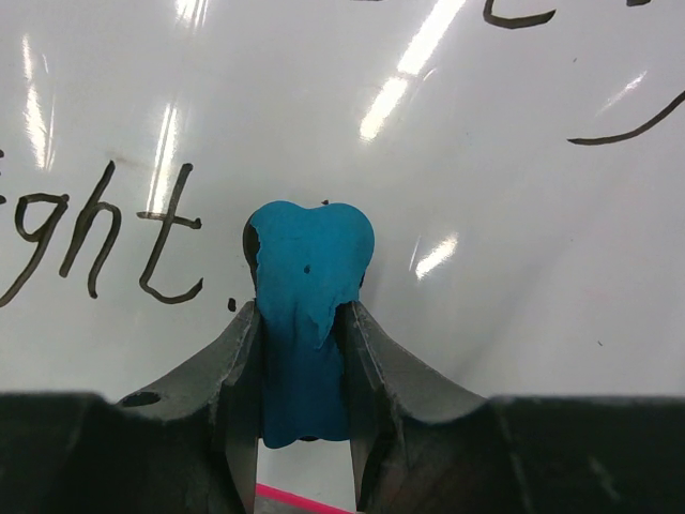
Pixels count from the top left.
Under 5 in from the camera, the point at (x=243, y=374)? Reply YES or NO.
YES
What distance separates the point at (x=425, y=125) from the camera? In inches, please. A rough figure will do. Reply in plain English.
The point at (x=425, y=125) sits about 7 in away.
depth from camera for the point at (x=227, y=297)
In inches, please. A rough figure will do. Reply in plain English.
That's 7 in.
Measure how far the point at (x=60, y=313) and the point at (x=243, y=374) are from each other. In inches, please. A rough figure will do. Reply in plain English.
Roughly 5 in in a straight line.
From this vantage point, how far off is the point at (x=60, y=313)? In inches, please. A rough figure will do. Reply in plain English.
Looks like 7 in.
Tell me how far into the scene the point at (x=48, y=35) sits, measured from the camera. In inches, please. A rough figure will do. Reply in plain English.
Roughly 6 in.
